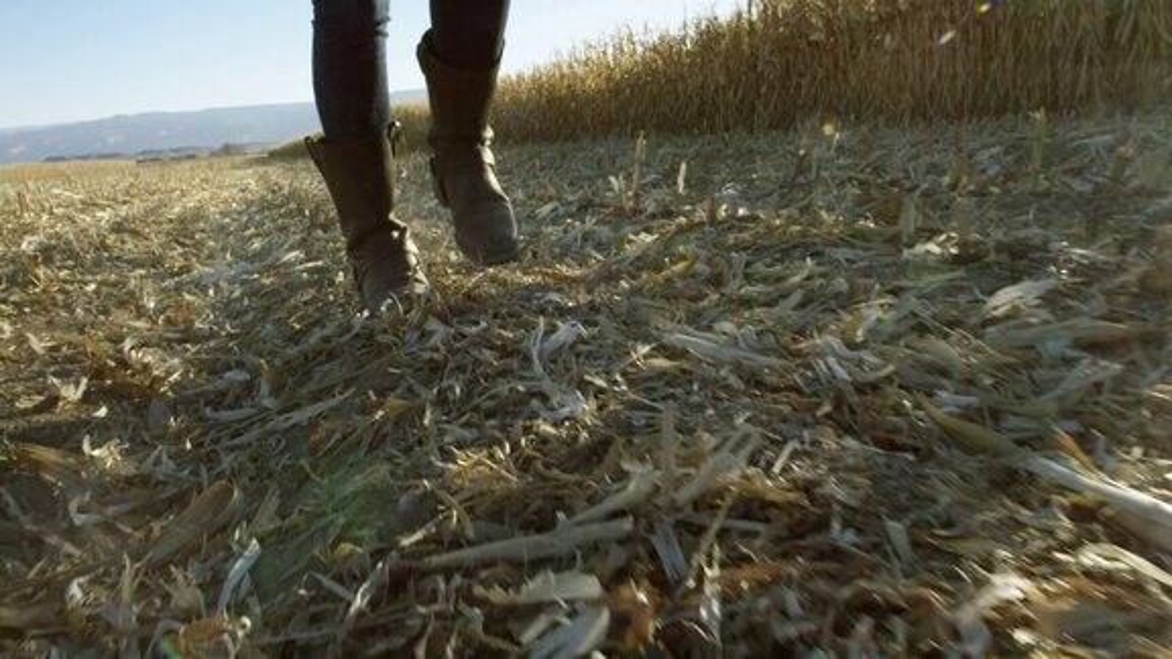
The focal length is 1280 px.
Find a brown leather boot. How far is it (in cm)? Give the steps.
Pixel: (469, 159)
Edge pixels: (426, 35), (491, 263)
Apparent size = √((491 − 426)² + (263 − 35)²) = 237 px
Actual size ≈ 37.0 cm
Distance from the camera = focal length × actual size / apparent size = 1280 × 37.0 / 237 = 199.8 cm
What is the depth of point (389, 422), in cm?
147.4
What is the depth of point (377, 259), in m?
1.85
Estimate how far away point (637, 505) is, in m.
1.22
